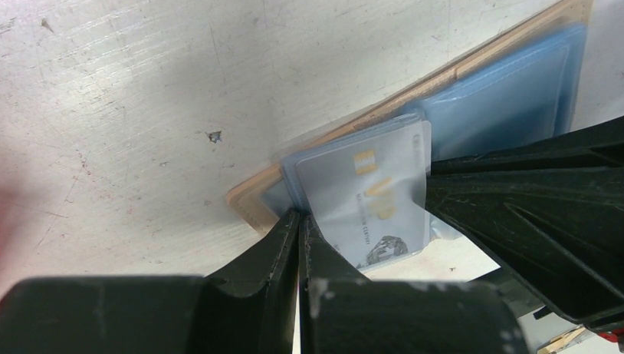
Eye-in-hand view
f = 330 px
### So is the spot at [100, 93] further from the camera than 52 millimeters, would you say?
Yes.

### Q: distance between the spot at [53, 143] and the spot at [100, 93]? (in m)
0.023

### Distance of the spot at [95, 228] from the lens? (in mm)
124

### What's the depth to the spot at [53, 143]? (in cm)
9.9

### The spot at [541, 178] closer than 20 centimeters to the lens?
Yes.

